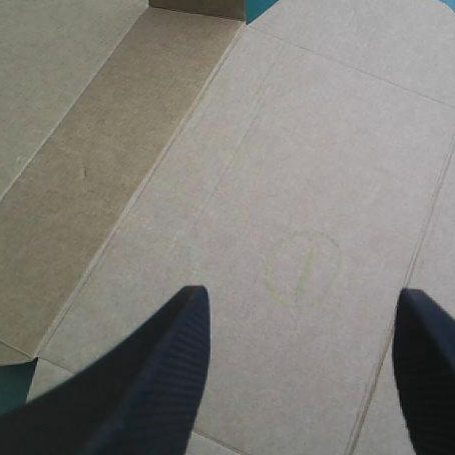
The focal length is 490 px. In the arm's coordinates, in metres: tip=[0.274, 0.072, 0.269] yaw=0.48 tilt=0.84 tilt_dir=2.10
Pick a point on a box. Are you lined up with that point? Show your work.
Box: at (307, 156)
Spot straight below the gripper: (310, 395)
Error right in the image ≈ -0.003 m
Error up in the image ≈ 0.162 m
Image right, in the arm's axes = (cos(yaw), sin(yaw)) = (cos(0.48), sin(0.48)) = (0.887, 0.462)
Image up, in the arm's axes = (-sin(yaw), cos(yaw)) = (-0.462, 0.887)
Move = error right × image right + error up × image up = -0.003 × (0.887, 0.462) + 0.162 × (-0.462, 0.887) = (-0.078, 0.142) m
New position = tip + move = (0.274, 0.072) + (-0.078, 0.142) = (0.196, 0.214) m
Distance to move = √((-0.078)² + 0.142²) = 0.162 m
Lined up (within 0.02 m)? 0.162 ≥ 0.02, so no
